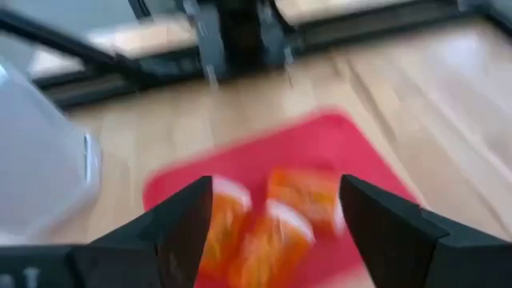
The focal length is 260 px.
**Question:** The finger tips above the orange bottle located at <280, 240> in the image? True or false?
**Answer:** True.

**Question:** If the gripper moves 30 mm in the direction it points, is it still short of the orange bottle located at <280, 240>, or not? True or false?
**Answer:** True.

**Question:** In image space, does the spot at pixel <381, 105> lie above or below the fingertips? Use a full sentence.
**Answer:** In the image, the spot at pixel <381, 105> is above the fingertips.

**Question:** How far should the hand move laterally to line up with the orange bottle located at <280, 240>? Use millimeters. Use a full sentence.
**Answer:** The lateral move that lines the hand up with the orange bottle located at <280, 240> is 9 mm right.

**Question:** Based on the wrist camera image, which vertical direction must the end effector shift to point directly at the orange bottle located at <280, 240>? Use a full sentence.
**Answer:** From the wrist cam's viewpoint, getting the tool on the orange bottle located at <280, 240> means going down.

